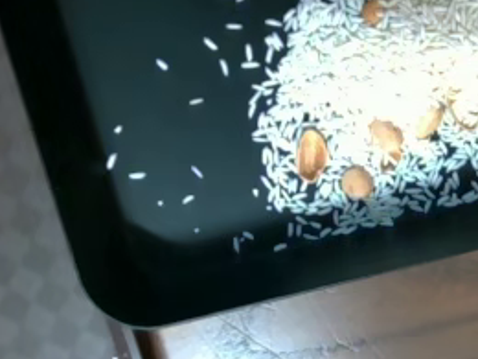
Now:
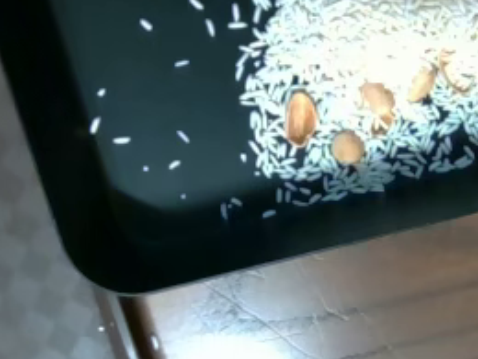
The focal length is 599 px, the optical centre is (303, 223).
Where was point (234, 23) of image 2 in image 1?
[247, 62]
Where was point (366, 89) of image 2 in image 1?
[376, 126]
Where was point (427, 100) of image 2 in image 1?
[435, 136]
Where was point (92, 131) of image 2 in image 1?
[109, 167]
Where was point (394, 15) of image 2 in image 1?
[402, 55]
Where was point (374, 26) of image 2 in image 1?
[383, 66]
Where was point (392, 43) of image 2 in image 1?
[400, 82]
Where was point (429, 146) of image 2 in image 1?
[437, 181]
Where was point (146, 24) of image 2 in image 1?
[162, 64]
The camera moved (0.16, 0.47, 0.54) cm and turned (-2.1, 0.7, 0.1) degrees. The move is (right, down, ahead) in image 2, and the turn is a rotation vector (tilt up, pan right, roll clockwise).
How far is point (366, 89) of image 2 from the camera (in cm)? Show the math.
Same point in image 1: (376, 126)
Lens distortion: small
Corrected for the turn = (376, 126) rotated by (2.1, -0.7, -0.1) degrees = (369, 103)
Disparity in y = 103 − 89 = 14 px
Pixels from centre = 103 − 223 = -120 px
Depth = (focal length × move down − pixels from centre × move ahead) / disparity = (599 × 0.47 − (-120) × 0.54) / 14 = (281.53 − (-64.8)) / 14 = 346.33 / 14 = 24.7 cm
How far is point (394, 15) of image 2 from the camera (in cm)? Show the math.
Same point in image 1: (402, 55)
Lens distortion: small
Corrected for the turn = (402, 55) rotated by (2.1, -0.7, -0.1) degrees = (395, 31)
Disparity in y = 31 − 15 = 16 px
Pixels from centre = 31 − 223 = -192 px
Depth = (focal length × move down − pixels from centre × move ahead) / disparity = (599 × 0.47 − (-192) × 0.54) / 16 = (281.53 − (-103.68)) / 16 = 385.21 / 16 = 24.1 cm
